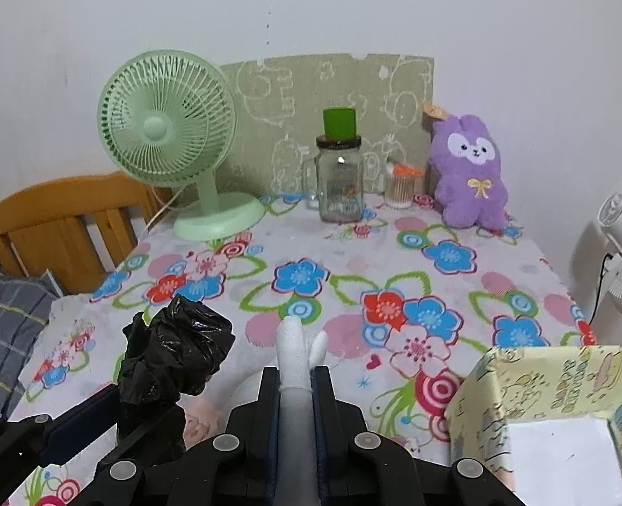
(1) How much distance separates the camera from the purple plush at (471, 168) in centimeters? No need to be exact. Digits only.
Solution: 50
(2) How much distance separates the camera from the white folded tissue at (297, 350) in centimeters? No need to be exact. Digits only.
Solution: 11
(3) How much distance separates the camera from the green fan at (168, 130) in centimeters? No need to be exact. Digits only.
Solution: 40
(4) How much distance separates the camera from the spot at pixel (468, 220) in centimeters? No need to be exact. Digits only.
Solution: 51
